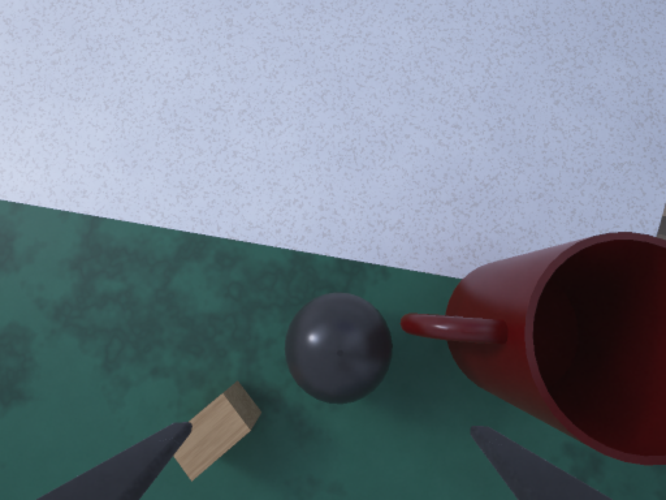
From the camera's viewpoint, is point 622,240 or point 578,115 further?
point 578,115

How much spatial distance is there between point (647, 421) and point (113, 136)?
1.064 ft

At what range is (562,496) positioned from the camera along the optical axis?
7.2 centimetres

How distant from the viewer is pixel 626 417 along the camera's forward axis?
15.5 centimetres

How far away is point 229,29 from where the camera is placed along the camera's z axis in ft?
0.817

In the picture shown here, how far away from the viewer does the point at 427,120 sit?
0.790 feet

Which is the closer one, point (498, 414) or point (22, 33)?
point (498, 414)

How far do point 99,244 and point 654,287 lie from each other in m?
0.298

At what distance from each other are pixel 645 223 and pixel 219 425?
287mm

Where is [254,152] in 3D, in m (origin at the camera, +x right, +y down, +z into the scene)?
(-0.052, -0.064, 0.235)

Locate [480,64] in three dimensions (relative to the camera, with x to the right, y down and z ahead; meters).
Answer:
(0.103, -0.129, 0.248)

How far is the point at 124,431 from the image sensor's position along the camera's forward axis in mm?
207

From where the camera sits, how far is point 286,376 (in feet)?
0.700

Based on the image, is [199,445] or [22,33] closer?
[199,445]

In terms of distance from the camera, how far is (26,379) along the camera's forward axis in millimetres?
211

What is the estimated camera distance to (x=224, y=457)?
8.11 inches

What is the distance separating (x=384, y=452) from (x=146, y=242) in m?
0.193
